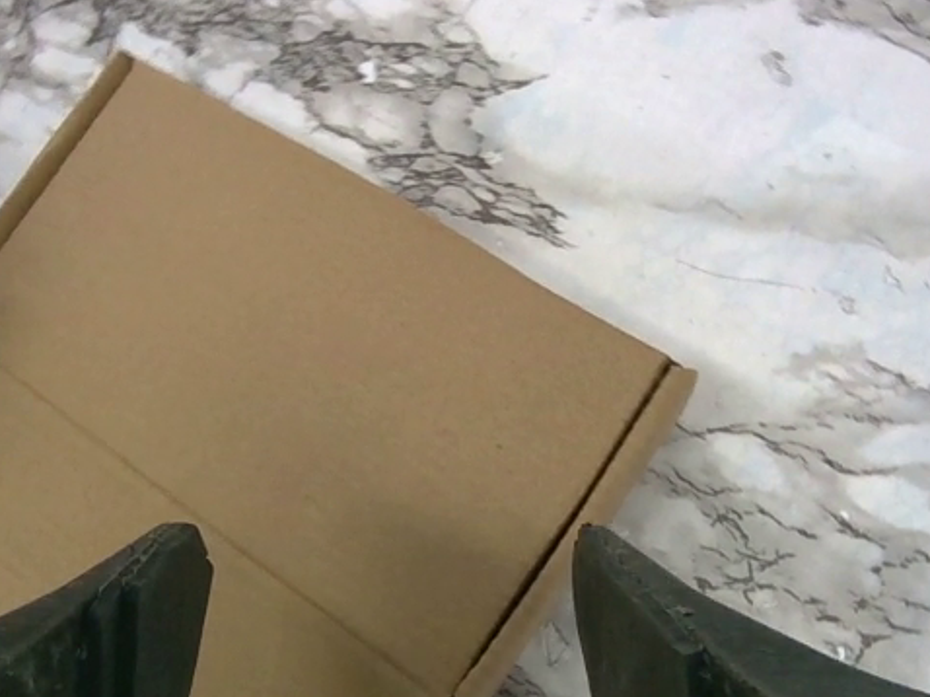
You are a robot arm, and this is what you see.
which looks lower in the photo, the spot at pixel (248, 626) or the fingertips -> the spot at pixel (248, 626)
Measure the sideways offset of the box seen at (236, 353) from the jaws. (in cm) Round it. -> 4 left
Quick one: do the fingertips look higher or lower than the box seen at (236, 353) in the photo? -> lower
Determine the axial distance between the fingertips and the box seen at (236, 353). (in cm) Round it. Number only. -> 7
